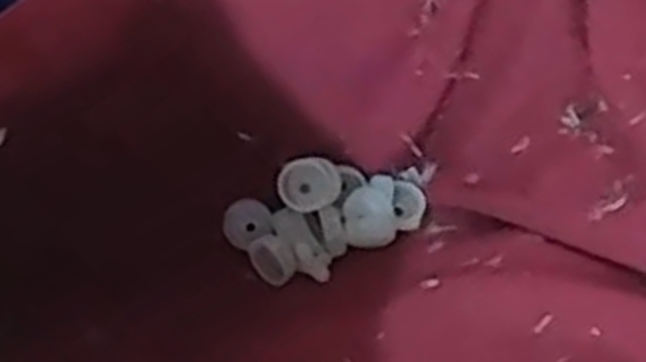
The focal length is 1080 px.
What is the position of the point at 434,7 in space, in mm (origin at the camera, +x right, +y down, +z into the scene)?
(34, -53, 332)

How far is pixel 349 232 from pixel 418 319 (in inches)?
2.48

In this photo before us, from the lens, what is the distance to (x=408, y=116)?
345mm

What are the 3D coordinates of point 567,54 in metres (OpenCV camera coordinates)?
(0.072, -0.037, 0.321)

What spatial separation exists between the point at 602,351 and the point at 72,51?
0.177 m

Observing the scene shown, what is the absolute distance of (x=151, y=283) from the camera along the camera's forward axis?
34.8 cm

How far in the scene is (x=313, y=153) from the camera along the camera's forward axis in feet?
1.143

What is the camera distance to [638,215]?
0.276 meters

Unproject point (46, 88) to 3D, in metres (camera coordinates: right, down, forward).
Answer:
(-0.083, -0.028, 0.325)

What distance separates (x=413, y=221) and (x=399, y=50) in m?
0.056

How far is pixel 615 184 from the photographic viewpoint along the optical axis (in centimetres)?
28.9

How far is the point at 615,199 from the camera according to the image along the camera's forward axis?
285 millimetres

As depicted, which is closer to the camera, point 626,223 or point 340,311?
point 626,223

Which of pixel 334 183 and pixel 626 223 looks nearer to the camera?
pixel 626 223

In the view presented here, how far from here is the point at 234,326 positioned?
33.3cm

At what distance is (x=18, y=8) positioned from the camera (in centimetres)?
35.5

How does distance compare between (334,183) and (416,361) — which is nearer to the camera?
(416,361)

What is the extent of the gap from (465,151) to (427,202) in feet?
0.080

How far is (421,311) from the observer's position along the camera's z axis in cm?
29.1

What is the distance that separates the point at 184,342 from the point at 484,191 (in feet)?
0.337

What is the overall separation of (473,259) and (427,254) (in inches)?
0.92
